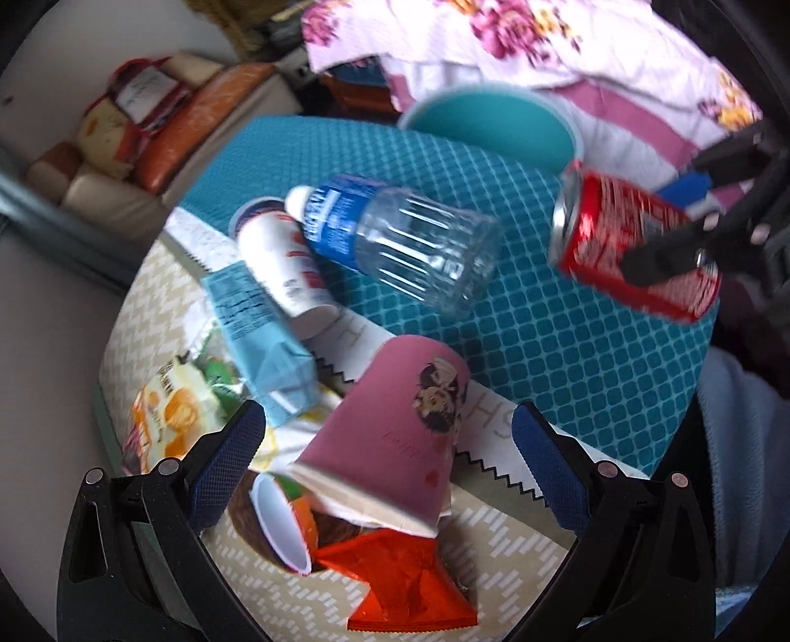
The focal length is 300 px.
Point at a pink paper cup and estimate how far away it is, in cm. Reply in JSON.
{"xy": [395, 435], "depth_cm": 12.0}
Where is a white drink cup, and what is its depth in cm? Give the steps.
Location: (286, 262)
Edge pixels: (257, 281), (312, 254)
Apparent size = sqrt((312 - 257)**2 + (281 - 254)**2) = 61 px
Actual size ~ 4.4 cm
Depth = focal length * actual size / apparent size = 300 * 4.4 / 61 = 21.6 cm
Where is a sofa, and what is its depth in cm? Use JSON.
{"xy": [163, 133], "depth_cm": 79.2}
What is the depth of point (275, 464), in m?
0.17
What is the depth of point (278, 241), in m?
0.21
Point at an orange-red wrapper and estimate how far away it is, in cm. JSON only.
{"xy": [405, 582], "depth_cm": 12.4}
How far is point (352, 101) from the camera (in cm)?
77.7
